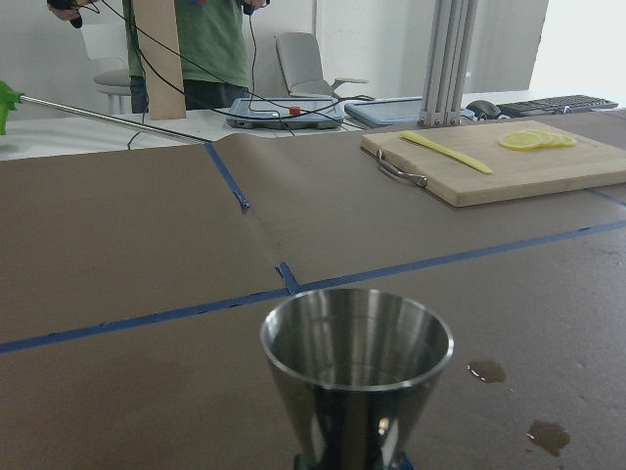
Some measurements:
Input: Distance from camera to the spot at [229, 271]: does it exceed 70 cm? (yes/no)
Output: No
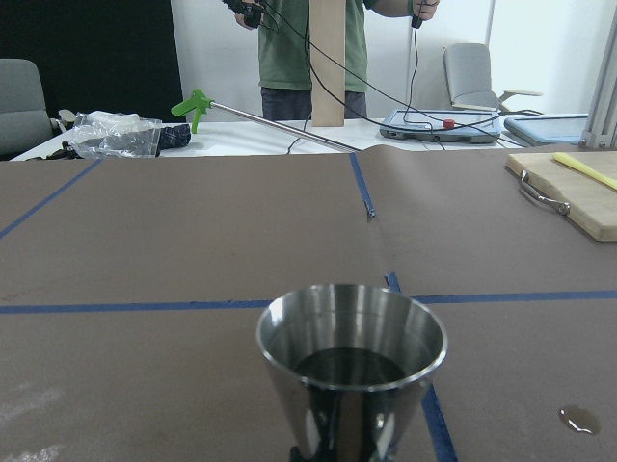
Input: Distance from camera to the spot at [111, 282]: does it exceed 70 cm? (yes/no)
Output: No
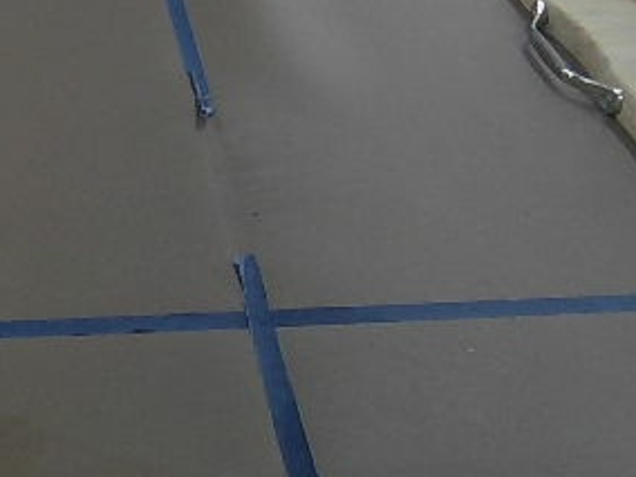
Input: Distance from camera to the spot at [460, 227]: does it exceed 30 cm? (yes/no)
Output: Yes
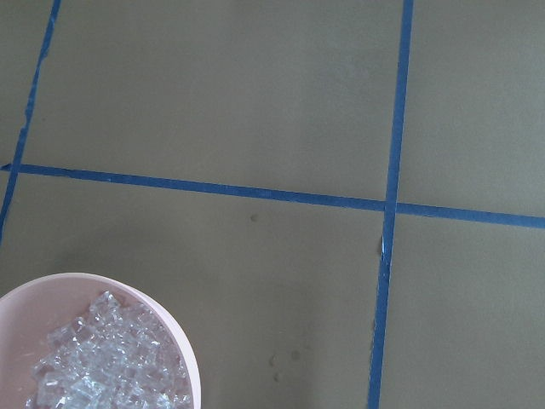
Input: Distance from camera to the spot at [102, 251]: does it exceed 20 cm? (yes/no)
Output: Yes
